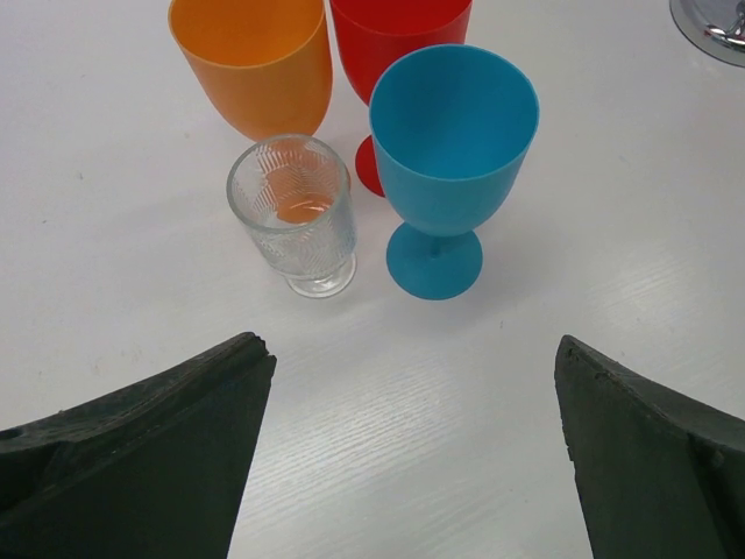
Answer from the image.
Starting at the blue goblet in the picture, which horizontal direction leads toward the orange cup at (253, 41), right or left?

left

Suppose the orange cup at (253, 41) stays put and the blue goblet is blown toward it. Would the blue goblet drift to the right in the photo?

no

